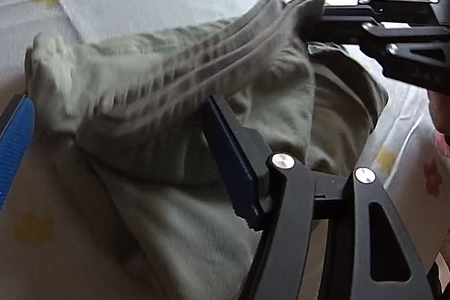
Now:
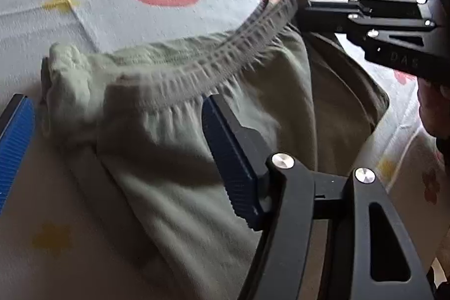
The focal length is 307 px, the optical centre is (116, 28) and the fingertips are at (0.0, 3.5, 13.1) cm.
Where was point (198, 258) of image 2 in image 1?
[182, 254]
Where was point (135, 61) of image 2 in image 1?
[121, 51]
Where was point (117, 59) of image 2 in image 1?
[103, 49]
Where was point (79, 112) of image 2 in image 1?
[60, 101]
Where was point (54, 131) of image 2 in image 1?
[37, 123]
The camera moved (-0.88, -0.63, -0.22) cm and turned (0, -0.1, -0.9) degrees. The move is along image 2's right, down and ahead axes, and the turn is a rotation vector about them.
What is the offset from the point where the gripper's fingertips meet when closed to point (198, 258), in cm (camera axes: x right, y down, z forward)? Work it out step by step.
Match in image 1: (182, 254)
Lens distortion: too large to triangulate
Depth ≈ 9.8 cm
Right of the camera ≈ 3.4 cm
Down from the camera ≈ 9.6 cm
From the fingertips = (right, down, depth) - fingertips = (3.4, 9.6, 9.8) - (0.0, 3.5, 13.1) = (3.4, 6.1, -3.3) cm
Between the fingers? no
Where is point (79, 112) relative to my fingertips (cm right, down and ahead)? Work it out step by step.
Match in image 1: (60, 101)
Lens distortion: small
With the camera's turn undone = (60, 101) rotated by (0, 0.1, 0.9) degrees = (59, 100)
Parallax in x = 59 - 79 = -20 px
Pixels from centre = 59 - 116 = -57 px
Depth = (focal length * move right - pixels from centre * move ahead) / parallax = (307 * (-0.88) - (-57) * (-0.22)) / (-20) = (-270.16 - 12.54) / (-20) = -282.7 / (-20) = 14.1 cm
Right of the camera = (x - centre x) * depth / focal length = (79 - 116) * 14.1 / 307 = -1.7 cm
Down from the camera = (y - centre y) * depth / focal length = (112 - 28) * 14.1 / 307 = 3.9 cm
From the fingertips = (right, down, depth) - fingertips = (-1.7, 3.9, 14.1) - (0.0, 3.5, 13.1) = (-1.7, 0.4, 1.0) cm
Between the fingers? maybe
